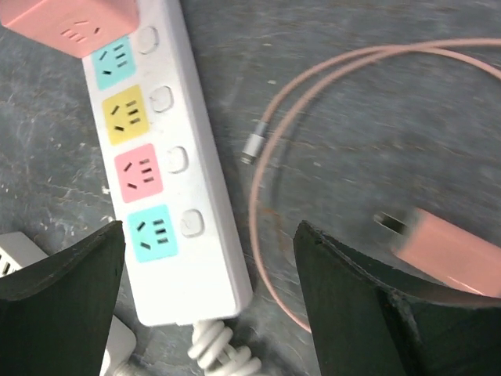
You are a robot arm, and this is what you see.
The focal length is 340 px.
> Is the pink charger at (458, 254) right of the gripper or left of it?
Easy: right.
